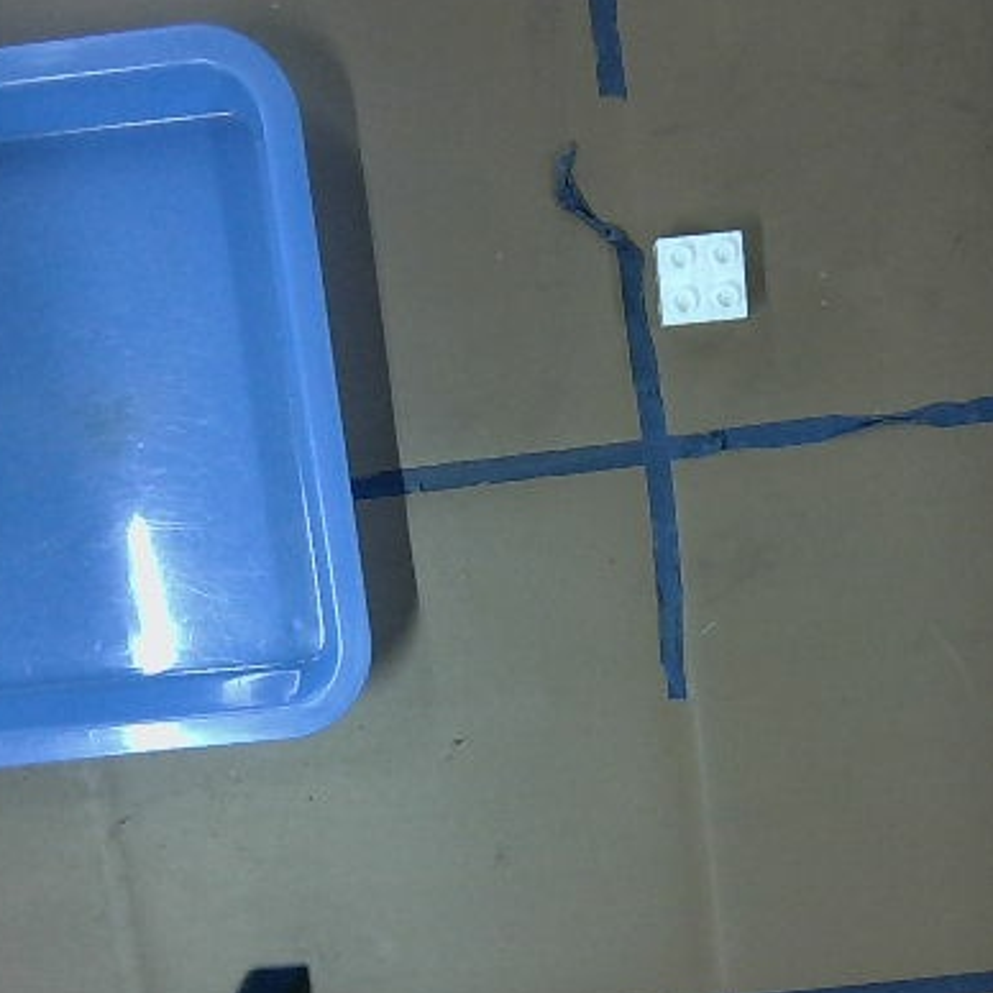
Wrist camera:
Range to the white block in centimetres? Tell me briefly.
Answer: From the lens, the white block is about 43.5 cm away.
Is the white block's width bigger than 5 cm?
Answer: no
